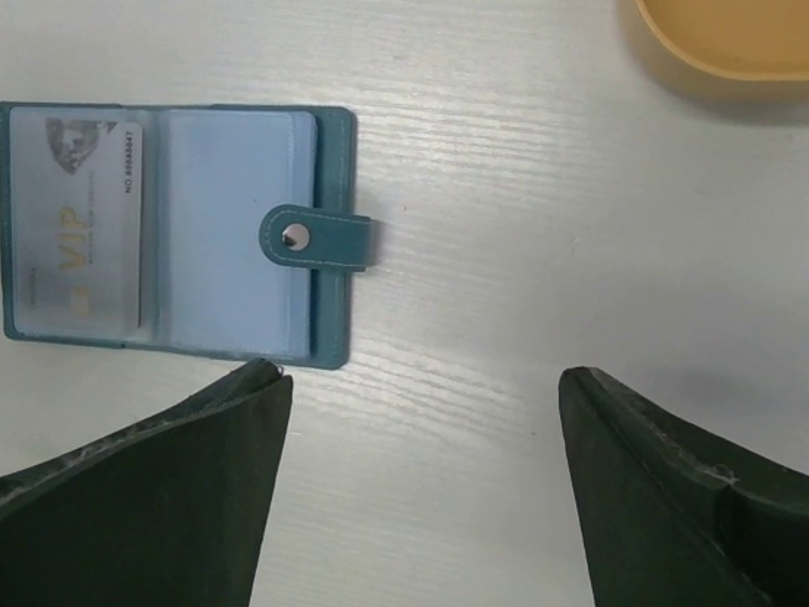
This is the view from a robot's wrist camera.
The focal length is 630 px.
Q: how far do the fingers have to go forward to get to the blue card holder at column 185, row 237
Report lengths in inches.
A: 4.0 inches along the approach axis.
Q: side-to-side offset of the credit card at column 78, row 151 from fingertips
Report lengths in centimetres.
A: I'd say 14.5 centimetres to the left.
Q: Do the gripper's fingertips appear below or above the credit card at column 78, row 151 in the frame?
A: The gripper's fingertips appear below the credit card at column 78, row 151 in the frame.
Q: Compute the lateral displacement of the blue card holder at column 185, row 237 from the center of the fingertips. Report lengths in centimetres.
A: My estimate is 9.9 centimetres to the left.
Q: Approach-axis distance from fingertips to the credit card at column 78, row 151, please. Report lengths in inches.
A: 5.2 inches from the fingertips.
